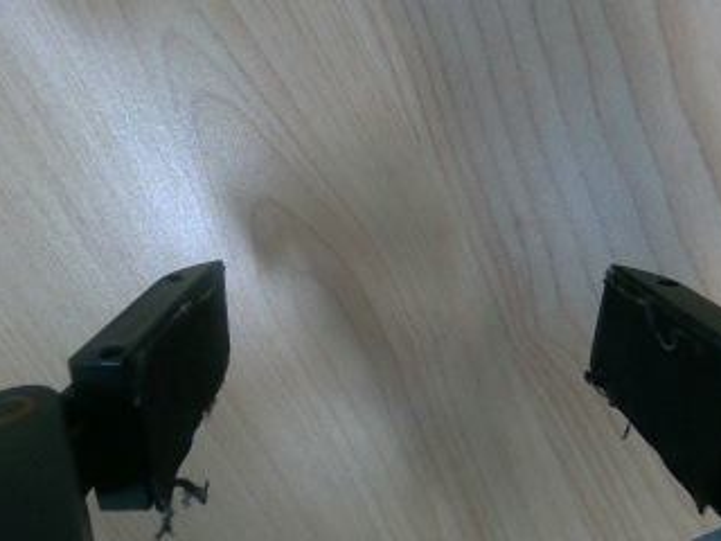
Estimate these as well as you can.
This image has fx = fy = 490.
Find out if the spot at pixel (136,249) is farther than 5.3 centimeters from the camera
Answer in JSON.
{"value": true}

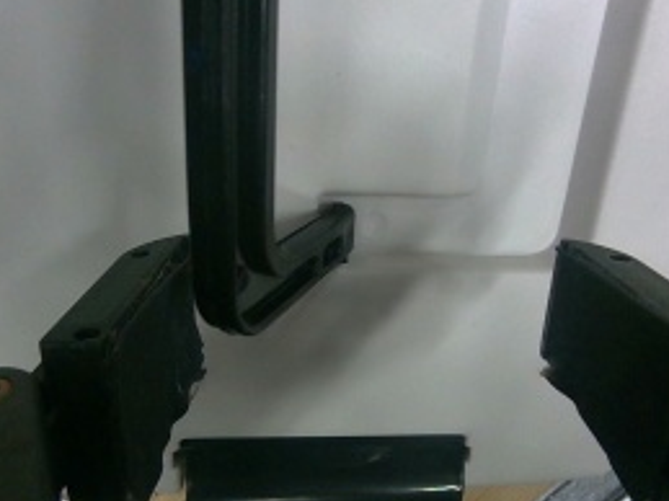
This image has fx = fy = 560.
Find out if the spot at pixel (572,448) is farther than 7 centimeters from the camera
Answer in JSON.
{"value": true}

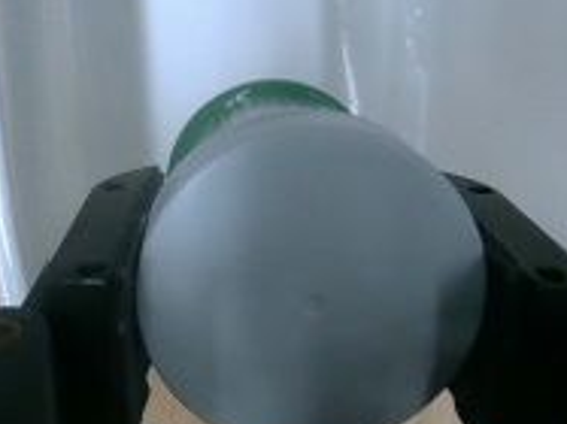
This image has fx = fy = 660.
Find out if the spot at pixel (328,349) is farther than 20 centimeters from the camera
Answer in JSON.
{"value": false}

